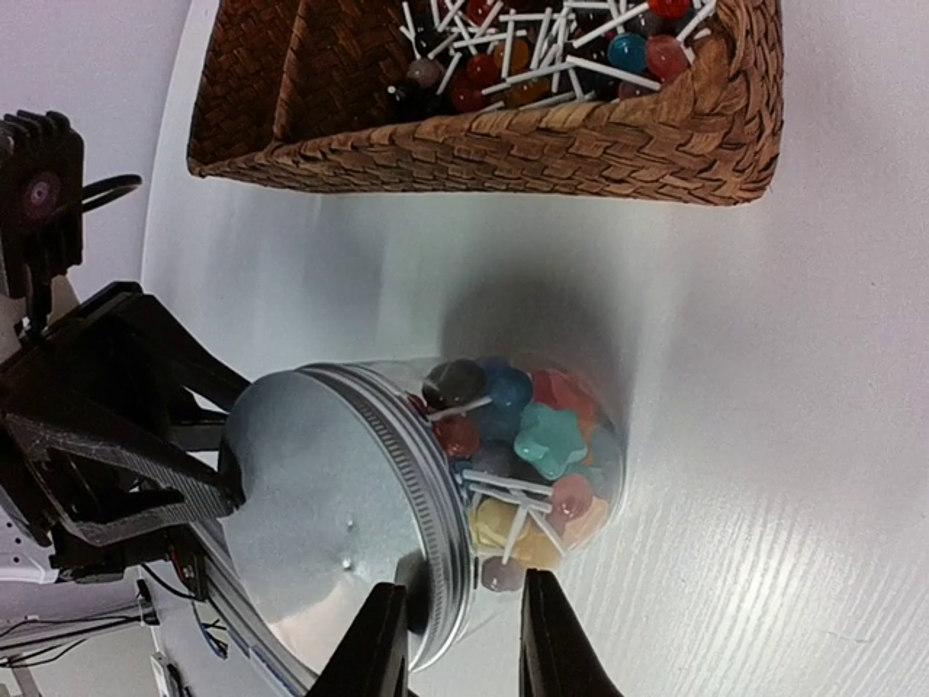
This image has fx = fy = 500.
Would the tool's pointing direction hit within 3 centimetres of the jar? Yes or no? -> Yes.
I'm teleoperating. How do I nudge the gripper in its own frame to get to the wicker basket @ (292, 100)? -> Left 5.7 centimetres, then up 9.8 centimetres, then forward 12.3 centimetres.
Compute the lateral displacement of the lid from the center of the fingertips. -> Left 2.2 centimetres.
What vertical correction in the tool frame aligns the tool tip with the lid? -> Up 1.1 centimetres.
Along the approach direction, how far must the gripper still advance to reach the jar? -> 1.8 centimetres.
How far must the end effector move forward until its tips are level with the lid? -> 1.7 centimetres.
